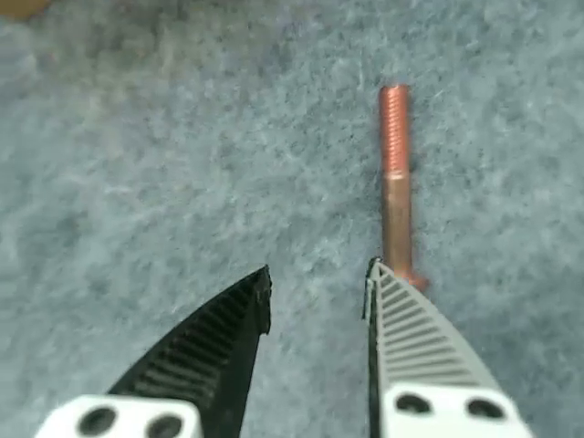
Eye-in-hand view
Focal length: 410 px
Q: How far into the scene is the surface at column 318, row 223, counting from the camera? Roughly is fine. Write numbers in words.
A: Fifteen centimetres.
Q: How far into the scene is the surface at column 420, row 164, counting from the camera? Roughly is fine. Write numbers in words.
A: Fourteen centimetres.
Q: How far into the scene is the surface at column 75, row 367, counting from the camera? Roughly is fine. Write numbers in words.
A: Sixteen centimetres.
Q: How far into the scene is the surface at column 88, row 365, counting from the camera? Roughly is fine. Write numbers in words.
A: Sixteen centimetres.
